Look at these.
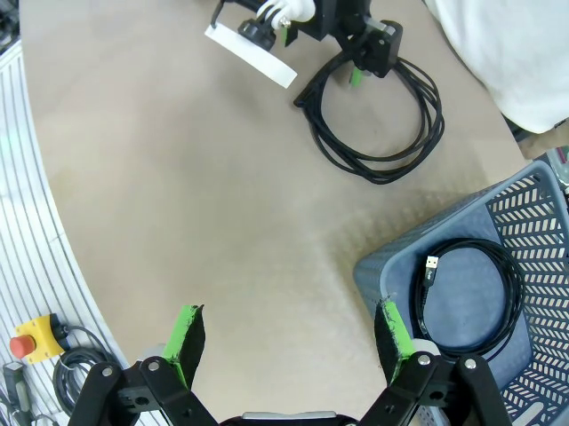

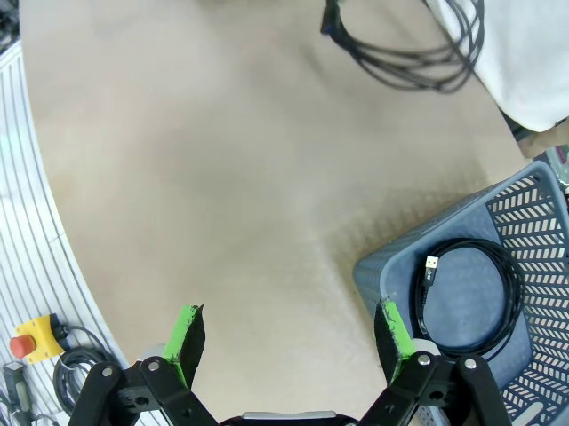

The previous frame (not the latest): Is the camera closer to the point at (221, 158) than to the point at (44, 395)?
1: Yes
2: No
1: Yes
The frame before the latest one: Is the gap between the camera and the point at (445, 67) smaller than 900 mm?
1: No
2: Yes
2: Yes
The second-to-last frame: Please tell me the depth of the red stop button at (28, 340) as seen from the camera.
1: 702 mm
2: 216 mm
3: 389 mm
3: 389 mm
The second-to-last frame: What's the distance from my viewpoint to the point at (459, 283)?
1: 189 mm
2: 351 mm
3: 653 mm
2: 351 mm
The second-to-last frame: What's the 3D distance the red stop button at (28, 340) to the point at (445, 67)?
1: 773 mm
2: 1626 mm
1: 773 mm
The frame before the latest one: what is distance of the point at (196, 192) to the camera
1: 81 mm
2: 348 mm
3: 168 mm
2: 348 mm
